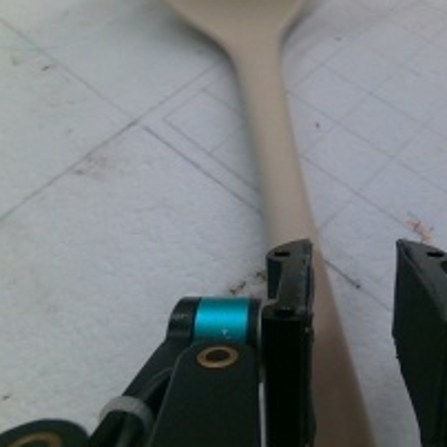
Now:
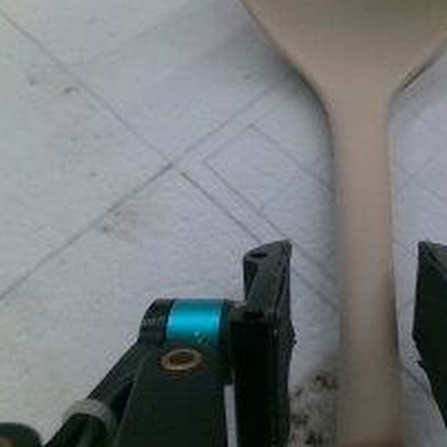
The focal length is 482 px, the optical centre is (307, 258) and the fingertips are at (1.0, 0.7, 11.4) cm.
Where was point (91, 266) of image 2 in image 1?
[68, 200]
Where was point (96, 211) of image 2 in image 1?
[72, 159]
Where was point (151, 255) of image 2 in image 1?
[119, 190]
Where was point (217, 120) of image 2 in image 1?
[174, 86]
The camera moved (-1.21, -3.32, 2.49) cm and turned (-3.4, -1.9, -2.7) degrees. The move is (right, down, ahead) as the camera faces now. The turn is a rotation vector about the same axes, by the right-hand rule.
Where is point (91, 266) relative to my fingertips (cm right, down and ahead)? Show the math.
Match in image 1: (68, 200)
Lens distortion: small
With the camera's turn undone = (68, 200) rotated by (3.4, 1.9, 2.7) degrees = (89, 161)
Disparity in y = 161 - 266 = -105 px
Pixels from centre = 161 - 258 = -97 px
Depth = (focal length * move down - pixels from centre * move ahead) / disparity = (482 * (-3.32) - (-97) * 2.49) / (-105) = (-1600.24 - (-241.53)) / (-105) = -1358.71 / (-105) = 12.9 cm
Right of the camera = (x - centre x) * depth / focal length = (91 - 307) * 12.9 / 482 = -5.8 cm
Down from the camera = (y - centre y) * depth / focal length = (266 - 258) * 12.9 / 482 = 0.2 cm
Offset = (right, down, depth) - fingertips = (-5.8, 0.2, 12.9) - (1.0, 0.7, 11.4) = (-6.8, -0.5, 1.5) cm
Would closing now pinch that exact spot? no
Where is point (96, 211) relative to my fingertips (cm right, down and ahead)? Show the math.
Match in image 1: (72, 159)
Lens distortion: small
With the camera's turn undone = (72, 159) rotated by (3.4, 1.9, 2.7) degrees = (94, 120)
Disparity in y = 120 - 211 = -91 px
Pixels from centre = 120 - 258 = -138 px
Depth = (focal length * move down - pixels from centre * move ahead) / disparity = (482 * (-3.32) - (-138) * 2.49) / (-91) = (-1600.24 - (-343.62)) / (-91) = -1256.62 / (-91) = 13.8 cm
Right of the camera = (x - centre x) * depth / focal length = (96 - 307) * 13.8 / 482 = -6.0 cm
Down from the camera = (y - centre y) * depth / focal length = (211 - 258) * 13.8 / 482 = -1.3 cm
Offset = (right, down, depth) - fingertips = (-6.0, -1.3, 13.8) - (1.0, 0.7, 11.4) = (-7.0, -2.0, 2.4) cm
Would closing now pinch that exact spot? no
